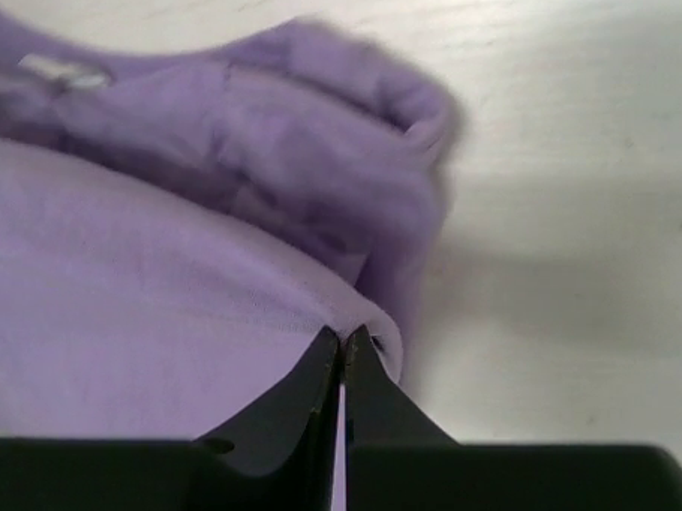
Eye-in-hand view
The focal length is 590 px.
1. The spot at (161, 385) — depth?
A: 56.4 cm
B: 26.1 cm
B: 26.1 cm
2. So is the spot at (498, 399) further from the camera than 50 cm, would you say?
A: No
B: Yes
A: No
3. What's the depth of the spot at (120, 11) in this frame?
A: 20.9 cm
B: 33.6 cm
A: 20.9 cm
4. Depth reading at the spot at (68, 87)?
A: 12.8 cm
B: 22.9 cm
B: 22.9 cm
5. how far away is the spot at (68, 87) from the spot at (120, 11)
A: 4.0 cm
B: 2.8 cm
C: 2.0 cm
A: 4.0 cm
6. the camera and the spot at (436, 366) less than 9 cm apart?
A: Yes
B: No
B: No
7. From where this photo was taken, how far away is the spot at (281, 41)?
A: 10.9 cm
B: 18.6 cm
C: 6.4 cm
B: 18.6 cm
8. I want to know how far the spot at (463, 171) is from the camera.
A: 12.7 cm
B: 18.3 cm
C: 8.8 cm
B: 18.3 cm
